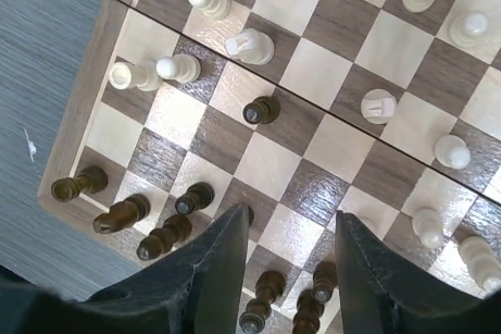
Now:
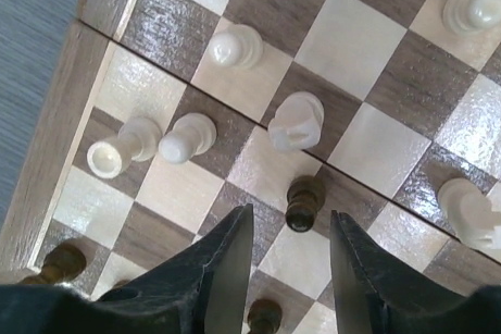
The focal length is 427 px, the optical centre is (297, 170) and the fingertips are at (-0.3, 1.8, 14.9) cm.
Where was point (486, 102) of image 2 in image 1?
[389, 30]
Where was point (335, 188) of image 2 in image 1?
[286, 105]
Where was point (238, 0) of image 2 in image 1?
out of view
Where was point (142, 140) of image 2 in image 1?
[148, 72]
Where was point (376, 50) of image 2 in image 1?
out of view
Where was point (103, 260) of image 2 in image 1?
[121, 177]
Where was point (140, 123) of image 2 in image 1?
[147, 62]
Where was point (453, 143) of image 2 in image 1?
[369, 63]
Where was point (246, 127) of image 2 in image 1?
[221, 62]
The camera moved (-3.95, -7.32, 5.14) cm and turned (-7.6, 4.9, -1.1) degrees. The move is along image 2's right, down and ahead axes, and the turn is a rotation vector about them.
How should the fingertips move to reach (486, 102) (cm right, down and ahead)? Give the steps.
Match in image 1: (389, 30)
Lens distortion: small
Without the rotation = (389, 30) rotated by (7.6, -4.9, 1.1) degrees = (359, -32)
Parallax in y = -32 - 102 = -134 px
Pixels from centre = -32 - 170 = -202 px
Depth = (focal length * move down - pixels from centre * move ahead) / parallax = (427 * (-7.32) - (-202) * 5.14) / (-134) = (-3125.64 - (-1038.28)) / (-134) = -2087.36 / (-134) = 15.6 cm
Right of the camera = (x - centre x) * depth / focal length = (486 - 297) * 15.6 / 427 = 6.9 cm
Down from the camera = (y - centre y) * depth / focal length = (102 - 170) * 15.6 / 427 = -2.5 cm
From the fingertips = (right, down, depth) - fingertips = (6.9, -2.5, 15.6) - (-0.3, 1.8, 14.9) = (7.2, -4.3, 0.7) cm
Between the fingers? no
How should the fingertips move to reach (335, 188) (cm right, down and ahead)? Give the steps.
Match in image 1: (286, 105)
Lens distortion: small
Without the rotation = (286, 105) rotated by (7.6, -4.9, 1.1) degrees = (250, 44)
Parallax in y = 44 - 188 = -144 px
Pixels from centre = 44 - 170 = -126 px
Depth = (focal length * move down - pixels from centre * move ahead) / parallax = (427 * (-7.32) - (-126) * 5.14) / (-144) = (-3125.64 - (-647.64)) / (-144) = -2478 / (-144) = 17.2 cm
Right of the camera = (x - centre x) * depth / focal length = (335 - 297) * 17.2 / 427 = 1.5 cm
Down from the camera = (y - centre y) * depth / focal length = (188 - 170) * 17.2 / 427 = 0.7 cm
From the fingertips = (right, down, depth) - fingertips = (1.5, 0.7, 17.2) - (-0.3, 1.8, 14.9) = (1.8, -1.1, 2.3) cm
Between the fingers? no
